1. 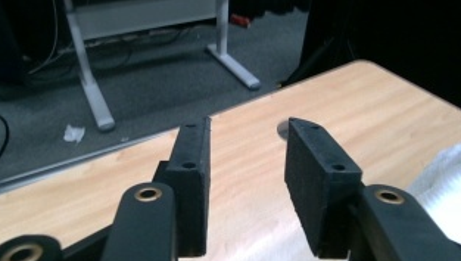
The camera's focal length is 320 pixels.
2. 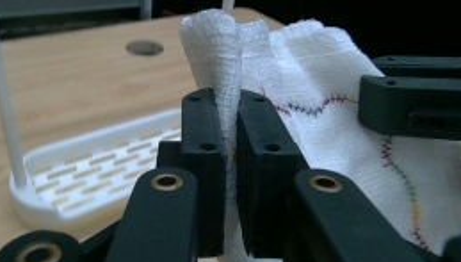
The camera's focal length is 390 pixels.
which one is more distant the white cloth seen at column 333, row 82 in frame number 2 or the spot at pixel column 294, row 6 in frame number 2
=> the spot at pixel column 294, row 6 in frame number 2
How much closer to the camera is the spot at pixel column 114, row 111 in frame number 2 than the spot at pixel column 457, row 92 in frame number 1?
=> 70.8 cm
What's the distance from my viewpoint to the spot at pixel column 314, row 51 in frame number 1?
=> approximately 154.3 cm
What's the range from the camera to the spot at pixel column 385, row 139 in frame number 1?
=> approximately 43.3 cm
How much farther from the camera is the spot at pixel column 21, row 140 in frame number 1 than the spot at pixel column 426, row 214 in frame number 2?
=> 108.4 cm
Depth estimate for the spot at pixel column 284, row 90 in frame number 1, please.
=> approximately 50.5 cm
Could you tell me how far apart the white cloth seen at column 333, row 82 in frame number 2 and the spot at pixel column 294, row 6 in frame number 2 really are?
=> approximately 144.1 cm
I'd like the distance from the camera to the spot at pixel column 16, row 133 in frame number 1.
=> approximately 127.7 cm
